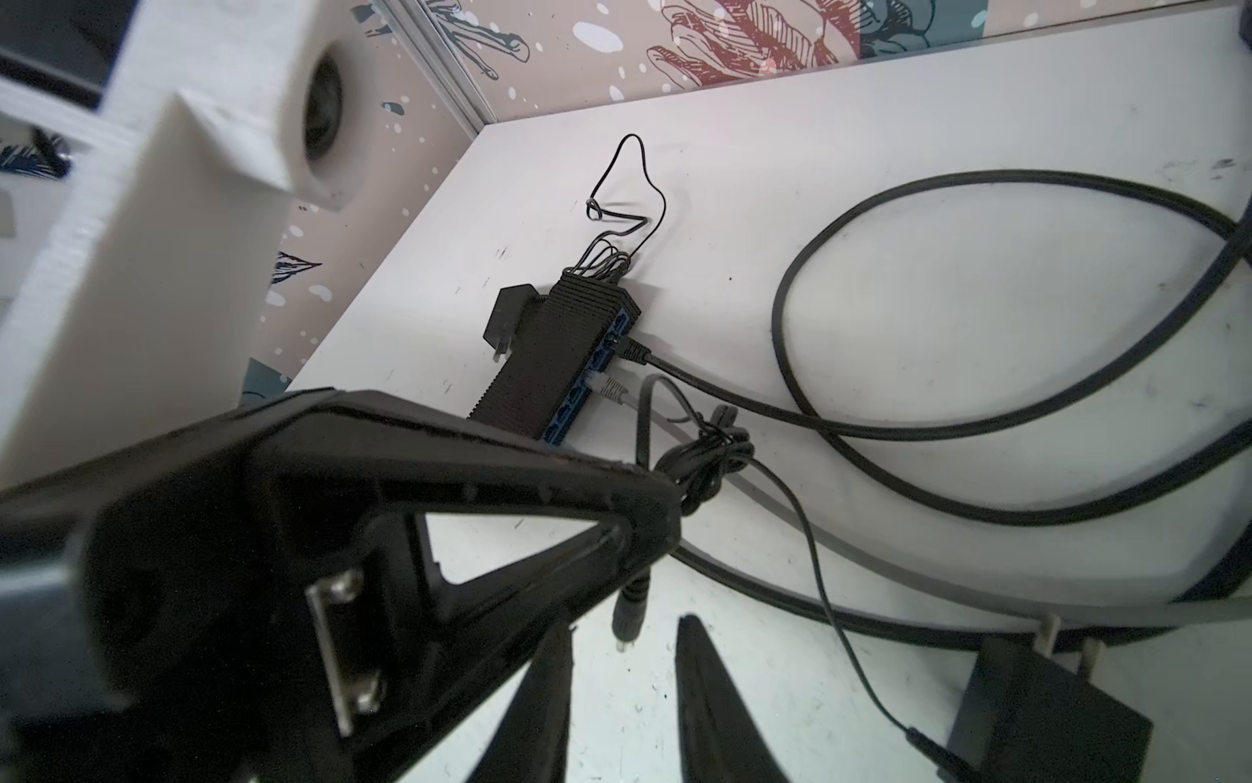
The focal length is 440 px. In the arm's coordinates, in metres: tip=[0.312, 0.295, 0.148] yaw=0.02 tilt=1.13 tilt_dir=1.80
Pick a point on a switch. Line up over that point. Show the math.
Switch: at (563, 359)
Spot straight below the gripper: (746, 677)
Error right in the image ≈ -0.090 m
Error up in the image ≈ 0.178 m
Image right, in the arm's axes = (cos(yaw), sin(yaw)) = (cos(0.02), sin(0.02)) = (1.000, 0.020)
Image up, in the arm's axes = (-sin(yaw), cos(yaw)) = (-0.020, 1.000)
Move = error right * image right + error up * image up = -0.090 * (1.000, 0.020) + 0.178 * (-0.020, 1.000) = (-0.094, 0.176) m
Goal = tip + move = (0.312, 0.295) + (-0.094, 0.176) = (0.218, 0.471) m
Distance to move = sqrt((-0.094)^2 + 0.176^2) = 0.200 m
Lined up already (within 0.02 m)? 0.200 >= 0.02, so no
